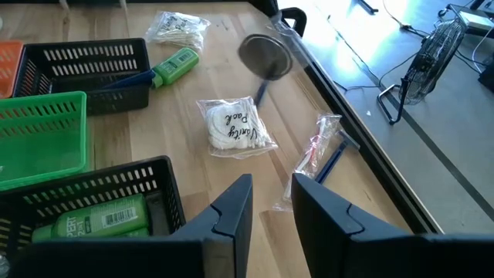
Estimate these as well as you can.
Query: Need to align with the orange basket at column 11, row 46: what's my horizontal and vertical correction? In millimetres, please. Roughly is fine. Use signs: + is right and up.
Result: [-335, 54]
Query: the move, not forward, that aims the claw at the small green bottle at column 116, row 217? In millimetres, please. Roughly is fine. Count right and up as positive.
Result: [-147, -105]
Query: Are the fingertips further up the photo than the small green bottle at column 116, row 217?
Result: yes
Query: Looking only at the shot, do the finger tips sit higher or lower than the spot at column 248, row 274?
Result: higher
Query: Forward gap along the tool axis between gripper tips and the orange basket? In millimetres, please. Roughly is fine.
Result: 257
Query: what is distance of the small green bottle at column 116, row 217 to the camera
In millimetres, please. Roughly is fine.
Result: 247
